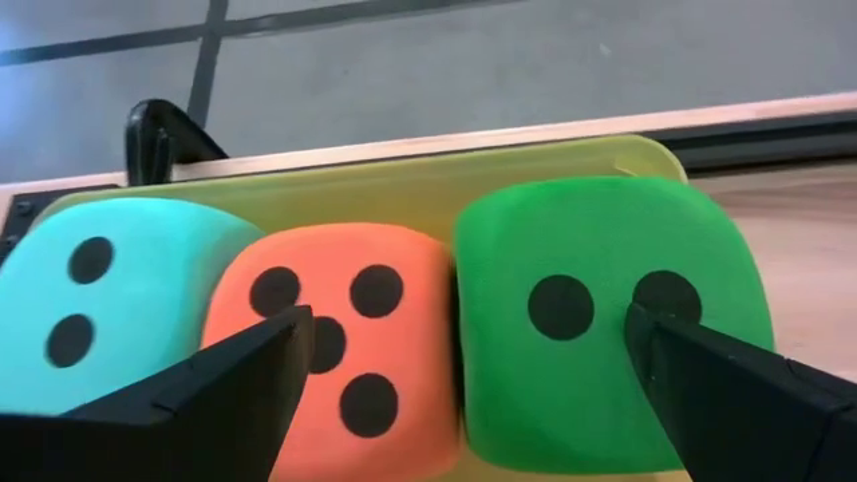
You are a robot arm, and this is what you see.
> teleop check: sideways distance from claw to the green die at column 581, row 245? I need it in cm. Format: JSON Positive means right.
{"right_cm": 3.1}
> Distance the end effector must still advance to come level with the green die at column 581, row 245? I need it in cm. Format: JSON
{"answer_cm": 1.5}
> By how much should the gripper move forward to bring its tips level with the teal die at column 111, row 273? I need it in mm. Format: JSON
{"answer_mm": 32}
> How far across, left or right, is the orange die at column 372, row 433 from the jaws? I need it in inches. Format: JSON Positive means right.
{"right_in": -1.0}
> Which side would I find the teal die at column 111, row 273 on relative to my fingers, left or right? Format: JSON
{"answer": "left"}
